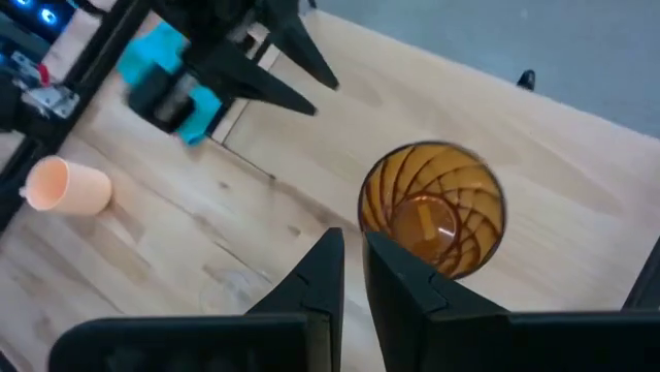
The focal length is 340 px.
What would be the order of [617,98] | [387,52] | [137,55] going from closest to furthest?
[387,52], [137,55], [617,98]

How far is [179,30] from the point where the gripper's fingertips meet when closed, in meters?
0.214

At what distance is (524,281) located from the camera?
28.6cm

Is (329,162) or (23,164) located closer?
(329,162)

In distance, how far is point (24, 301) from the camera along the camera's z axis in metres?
0.593

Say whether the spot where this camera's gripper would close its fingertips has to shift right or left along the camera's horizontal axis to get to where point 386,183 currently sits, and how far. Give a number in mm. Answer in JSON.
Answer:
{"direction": "right", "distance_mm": 29}

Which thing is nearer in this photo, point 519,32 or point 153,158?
point 153,158

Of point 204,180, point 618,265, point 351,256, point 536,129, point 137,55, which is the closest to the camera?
point 618,265

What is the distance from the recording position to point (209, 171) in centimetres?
56.1

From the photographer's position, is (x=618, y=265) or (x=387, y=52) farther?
(x=387, y=52)

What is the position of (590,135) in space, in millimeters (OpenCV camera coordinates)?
(234, -44, 298)

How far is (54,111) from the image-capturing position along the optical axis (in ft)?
2.087

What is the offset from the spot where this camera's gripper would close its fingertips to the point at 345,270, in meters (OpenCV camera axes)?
(0.014, 0.099, 0.359)

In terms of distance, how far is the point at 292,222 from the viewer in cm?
50.5

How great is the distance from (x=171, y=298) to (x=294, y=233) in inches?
8.78

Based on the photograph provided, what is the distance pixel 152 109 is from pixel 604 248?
0.363 metres

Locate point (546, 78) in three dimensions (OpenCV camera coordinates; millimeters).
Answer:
(822, -405, 1261)

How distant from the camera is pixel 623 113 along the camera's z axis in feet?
3.829

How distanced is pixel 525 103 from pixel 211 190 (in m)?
0.452

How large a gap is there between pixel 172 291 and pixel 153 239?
0.096 m

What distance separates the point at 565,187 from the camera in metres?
0.294

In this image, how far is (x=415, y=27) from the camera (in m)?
1.453

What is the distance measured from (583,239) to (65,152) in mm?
826

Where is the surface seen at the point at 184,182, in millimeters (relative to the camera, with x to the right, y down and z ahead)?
(-244, -5, 568)

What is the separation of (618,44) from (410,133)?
4.583 ft

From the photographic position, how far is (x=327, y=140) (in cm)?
36.0

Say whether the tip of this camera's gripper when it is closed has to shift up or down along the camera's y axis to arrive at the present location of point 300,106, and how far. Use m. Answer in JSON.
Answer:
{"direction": "up", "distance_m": 0.073}
